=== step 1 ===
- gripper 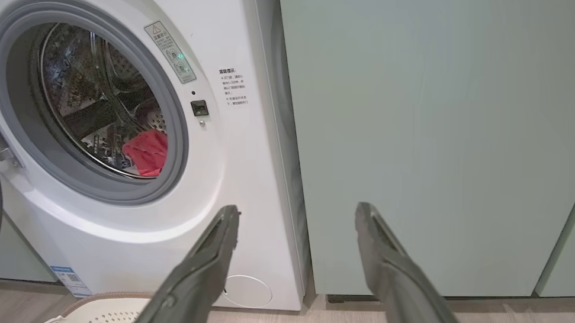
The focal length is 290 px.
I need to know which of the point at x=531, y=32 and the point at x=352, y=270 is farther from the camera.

point at x=352, y=270

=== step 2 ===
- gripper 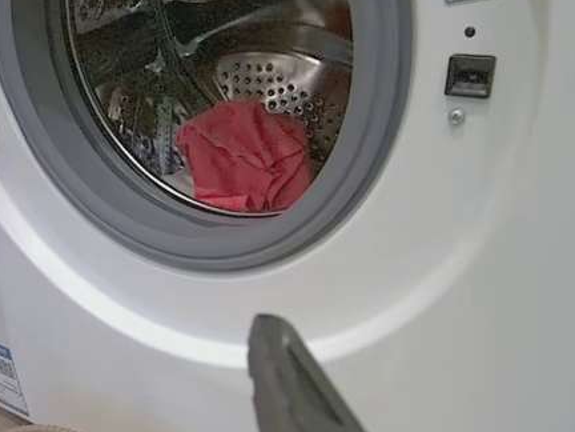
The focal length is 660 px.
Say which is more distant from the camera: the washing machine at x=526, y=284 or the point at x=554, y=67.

washing machine at x=526, y=284

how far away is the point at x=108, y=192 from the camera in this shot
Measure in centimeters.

54.4

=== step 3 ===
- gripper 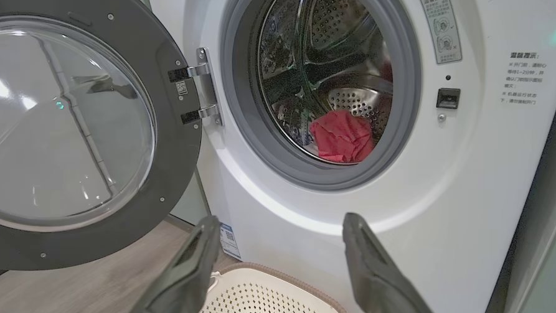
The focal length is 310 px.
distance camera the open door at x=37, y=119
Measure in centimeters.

40.3

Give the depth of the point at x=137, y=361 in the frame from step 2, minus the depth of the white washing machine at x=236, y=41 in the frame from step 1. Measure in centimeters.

23.0

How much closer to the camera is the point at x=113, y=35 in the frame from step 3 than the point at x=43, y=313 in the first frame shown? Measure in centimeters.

32.0

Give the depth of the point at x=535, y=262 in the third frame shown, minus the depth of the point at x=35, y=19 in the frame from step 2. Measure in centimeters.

-15.5

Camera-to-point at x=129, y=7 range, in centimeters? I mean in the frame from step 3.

43.7

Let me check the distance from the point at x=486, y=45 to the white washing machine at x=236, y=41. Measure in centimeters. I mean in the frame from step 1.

29.4

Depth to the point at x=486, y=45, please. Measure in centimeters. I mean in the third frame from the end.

32.6

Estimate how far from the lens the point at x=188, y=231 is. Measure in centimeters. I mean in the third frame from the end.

52.8

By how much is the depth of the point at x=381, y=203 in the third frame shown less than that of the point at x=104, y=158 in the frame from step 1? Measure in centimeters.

16.3

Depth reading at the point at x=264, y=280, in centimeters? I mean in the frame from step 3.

59.6

